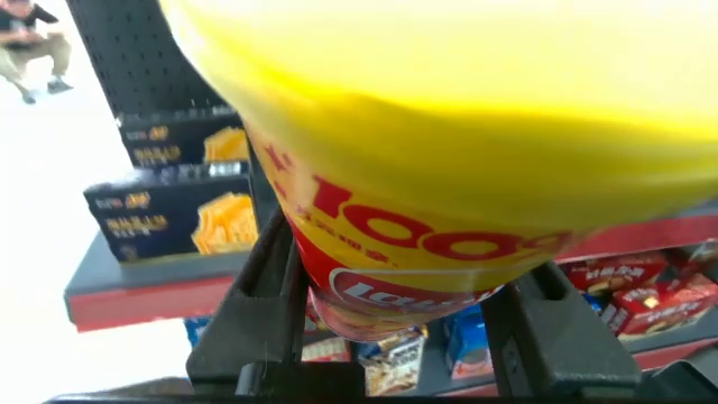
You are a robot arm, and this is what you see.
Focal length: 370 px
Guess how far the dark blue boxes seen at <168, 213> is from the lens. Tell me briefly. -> 37 cm from the camera.
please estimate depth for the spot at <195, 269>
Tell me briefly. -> The spot at <195, 269> sits about 40 cm away.
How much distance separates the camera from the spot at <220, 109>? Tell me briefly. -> The camera is 49 cm from the spot at <220, 109>.
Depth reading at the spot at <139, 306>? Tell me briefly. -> About 38 cm from the camera.
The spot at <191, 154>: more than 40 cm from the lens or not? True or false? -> True.
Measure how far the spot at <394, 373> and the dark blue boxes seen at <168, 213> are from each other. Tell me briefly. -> approx 46 cm
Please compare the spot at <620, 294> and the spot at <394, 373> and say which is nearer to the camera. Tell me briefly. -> That's the spot at <394, 373>.
